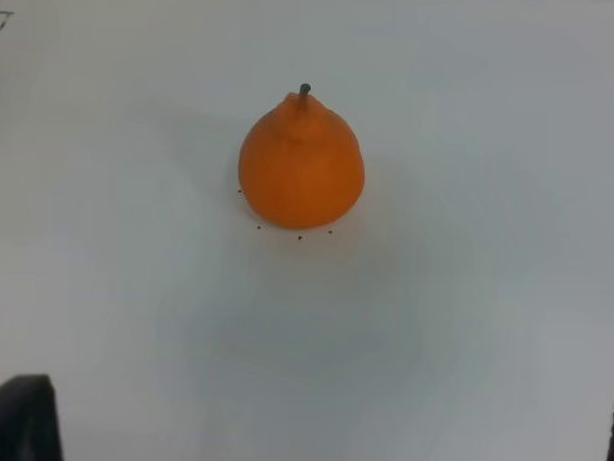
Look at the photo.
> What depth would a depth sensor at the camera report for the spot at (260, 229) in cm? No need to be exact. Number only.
48
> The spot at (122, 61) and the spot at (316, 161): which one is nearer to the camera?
spot at (316, 161)
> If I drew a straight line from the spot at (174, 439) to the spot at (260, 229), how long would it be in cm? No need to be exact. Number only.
15
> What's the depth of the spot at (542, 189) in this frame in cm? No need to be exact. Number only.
51
